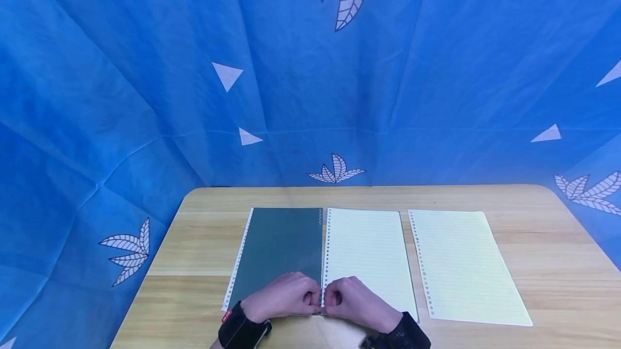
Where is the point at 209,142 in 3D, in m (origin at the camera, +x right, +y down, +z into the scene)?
(-0.244, -0.081, 0.518)

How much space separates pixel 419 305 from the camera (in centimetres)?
44.5

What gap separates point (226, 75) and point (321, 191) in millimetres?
382

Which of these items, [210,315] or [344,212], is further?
[344,212]

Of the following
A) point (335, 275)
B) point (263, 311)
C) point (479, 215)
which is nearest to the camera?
point (263, 311)

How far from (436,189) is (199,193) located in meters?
0.663

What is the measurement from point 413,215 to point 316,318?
0.339 metres

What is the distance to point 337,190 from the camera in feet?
2.092

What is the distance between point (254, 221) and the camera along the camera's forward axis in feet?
1.906

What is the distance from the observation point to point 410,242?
1.735 feet

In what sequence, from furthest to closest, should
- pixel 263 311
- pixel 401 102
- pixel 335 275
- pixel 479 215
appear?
pixel 479 215
pixel 335 275
pixel 401 102
pixel 263 311

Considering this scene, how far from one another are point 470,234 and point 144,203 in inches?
29.67

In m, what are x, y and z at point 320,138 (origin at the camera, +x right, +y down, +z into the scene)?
(0.007, -0.089, 0.501)

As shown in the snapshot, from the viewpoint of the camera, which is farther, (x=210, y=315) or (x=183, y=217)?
(x=183, y=217)

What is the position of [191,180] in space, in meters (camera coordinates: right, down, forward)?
(-0.345, 0.019, 0.629)

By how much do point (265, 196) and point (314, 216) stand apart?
6.19 inches

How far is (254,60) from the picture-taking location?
360 mm

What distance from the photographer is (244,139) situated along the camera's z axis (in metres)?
0.498

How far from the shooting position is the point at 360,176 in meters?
0.611

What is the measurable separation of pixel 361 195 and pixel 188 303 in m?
0.472

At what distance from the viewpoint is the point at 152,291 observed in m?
0.483

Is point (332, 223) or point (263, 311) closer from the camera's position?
point (263, 311)

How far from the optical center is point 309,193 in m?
0.634
